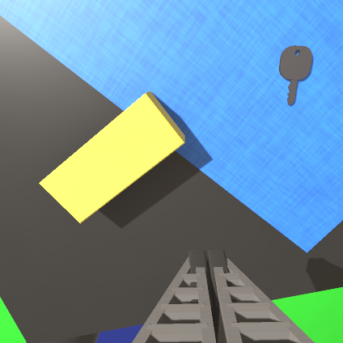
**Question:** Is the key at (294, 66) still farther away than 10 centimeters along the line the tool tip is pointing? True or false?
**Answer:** True.

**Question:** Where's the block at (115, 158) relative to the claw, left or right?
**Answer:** Left.

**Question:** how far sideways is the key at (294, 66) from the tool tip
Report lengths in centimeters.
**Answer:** Right: 8.1 centimeters.

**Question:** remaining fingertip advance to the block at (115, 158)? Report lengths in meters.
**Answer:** 0.121 meters.

